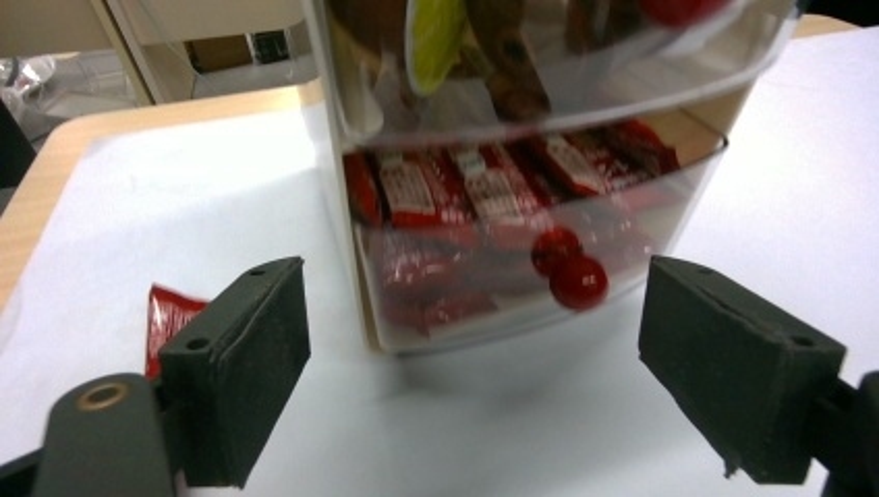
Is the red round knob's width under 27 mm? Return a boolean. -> true
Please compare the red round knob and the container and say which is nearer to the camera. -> red round knob
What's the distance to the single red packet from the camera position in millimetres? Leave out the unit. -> 173
